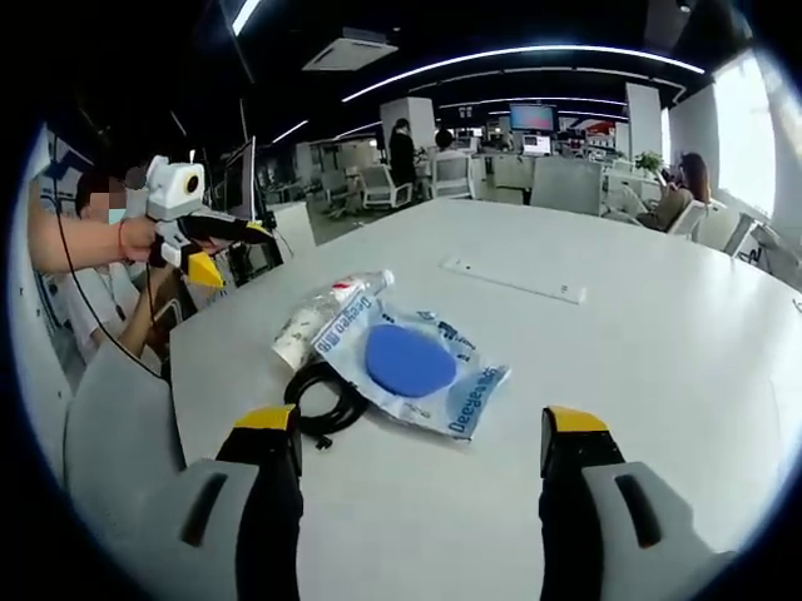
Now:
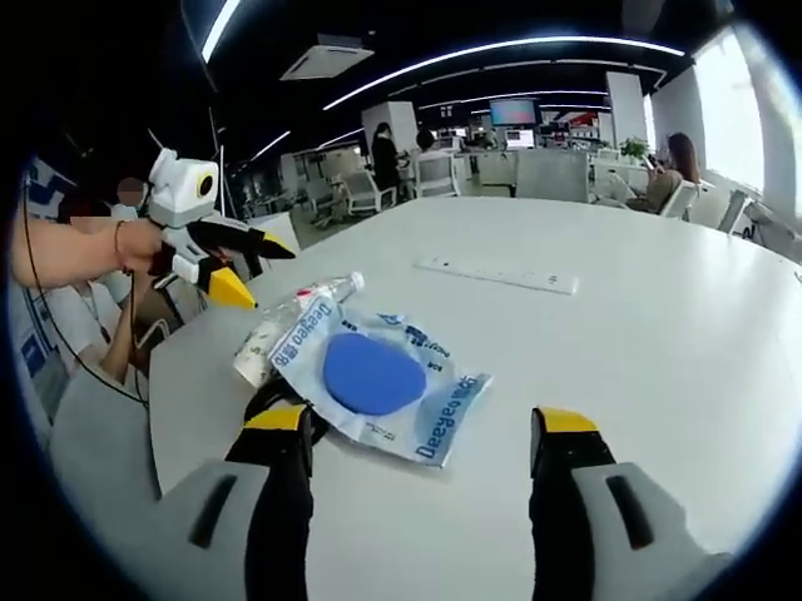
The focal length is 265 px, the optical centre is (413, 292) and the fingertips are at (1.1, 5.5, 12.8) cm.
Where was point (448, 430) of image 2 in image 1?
[476, 409]
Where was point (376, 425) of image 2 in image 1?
[413, 404]
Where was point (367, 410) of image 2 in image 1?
[405, 392]
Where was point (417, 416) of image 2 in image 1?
[449, 398]
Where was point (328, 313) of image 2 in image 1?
[369, 306]
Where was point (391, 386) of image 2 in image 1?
[426, 372]
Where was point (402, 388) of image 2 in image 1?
[436, 375]
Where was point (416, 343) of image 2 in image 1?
[448, 337]
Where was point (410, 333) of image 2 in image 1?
[442, 328]
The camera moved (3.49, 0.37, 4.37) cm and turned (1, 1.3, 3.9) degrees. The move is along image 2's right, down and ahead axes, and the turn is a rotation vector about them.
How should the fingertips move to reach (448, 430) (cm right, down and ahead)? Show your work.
Same point in image 1: (476, 409)
Lens distortion: too large to triangulate
Depth: about 18.7 cm
Right of the camera: about 2.8 cm
Down from the camera: about 10.9 cm
From the fingertips = (right, down, depth) - fingertips = (2.8, 10.9, 18.7) - (1.1, 5.5, 12.8) = (1.7, 5.4, 5.9) cm
Would the fingertips close on that exact spot? no
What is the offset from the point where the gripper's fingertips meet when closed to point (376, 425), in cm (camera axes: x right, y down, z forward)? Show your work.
Same point in image 1: (413, 404)
Lens distortion: too large to triangulate
Depth: about 20.8 cm
Right of the camera: about -3.2 cm
Down from the camera: about 11.6 cm
From the fingertips = (right, down, depth) - fingertips = (-3.2, 11.6, 20.8) - (1.1, 5.5, 12.8) = (-4.3, 6.1, 8.0) cm
Would the fingertips close on that exact spot? no
